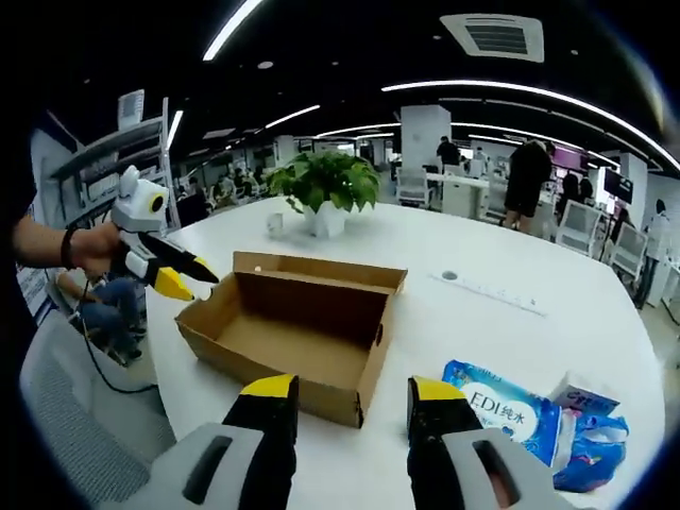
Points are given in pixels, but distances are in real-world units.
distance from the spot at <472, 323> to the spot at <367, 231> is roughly 54 centimetres
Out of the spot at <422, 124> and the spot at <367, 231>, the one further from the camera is the spot at <422, 124>.
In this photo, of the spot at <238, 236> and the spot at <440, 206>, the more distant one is the spot at <440, 206>.
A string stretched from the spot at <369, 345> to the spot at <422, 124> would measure 580 centimetres.
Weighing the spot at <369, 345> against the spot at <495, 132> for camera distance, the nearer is the spot at <369, 345>.
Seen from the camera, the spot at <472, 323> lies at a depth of 35 centimetres.
